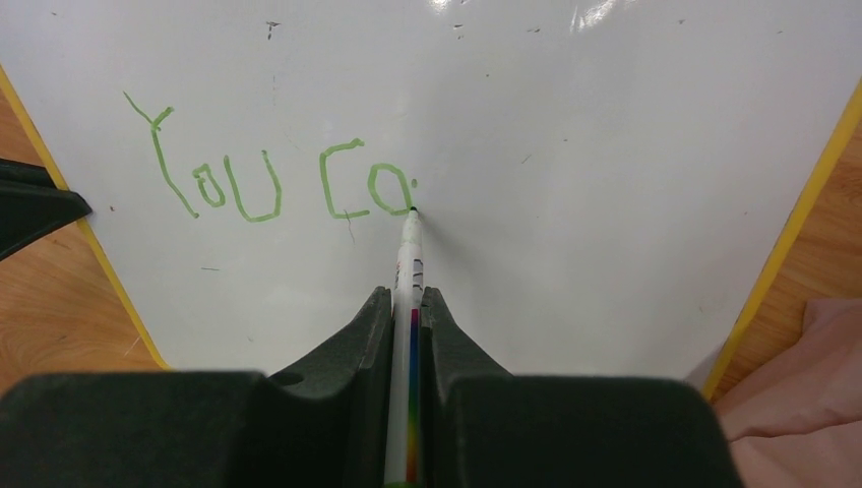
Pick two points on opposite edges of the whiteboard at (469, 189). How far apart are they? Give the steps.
Actual size ≈ 33.4 cm
Edges: (73, 189), (800, 189)
Apparent size = 800 − 73 = 727 px
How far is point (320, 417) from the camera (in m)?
0.047
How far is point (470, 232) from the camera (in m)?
0.201
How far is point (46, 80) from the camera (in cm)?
19.4
